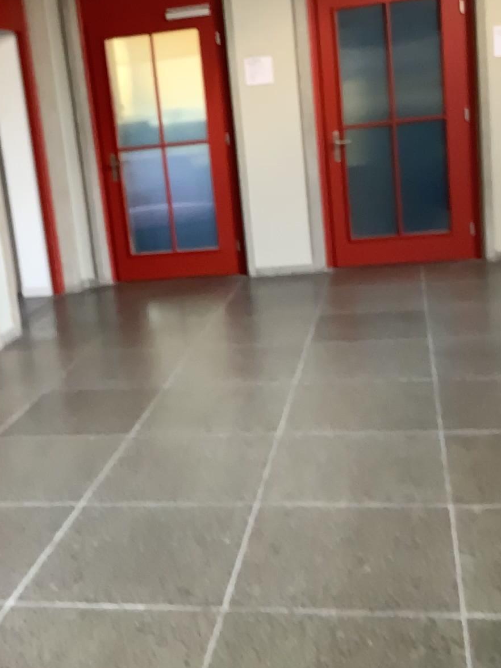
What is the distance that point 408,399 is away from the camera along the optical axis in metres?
4.35

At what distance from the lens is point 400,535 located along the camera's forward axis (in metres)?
3.14

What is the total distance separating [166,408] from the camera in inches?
176

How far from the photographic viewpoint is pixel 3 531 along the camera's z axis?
3.38 metres

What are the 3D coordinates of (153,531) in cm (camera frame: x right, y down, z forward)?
(-35, 70, 330)

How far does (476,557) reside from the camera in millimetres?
2987

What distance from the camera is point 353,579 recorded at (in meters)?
2.91

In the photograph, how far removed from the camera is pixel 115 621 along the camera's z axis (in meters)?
2.78

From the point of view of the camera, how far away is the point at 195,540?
321 centimetres

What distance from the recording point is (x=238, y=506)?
11.3 ft
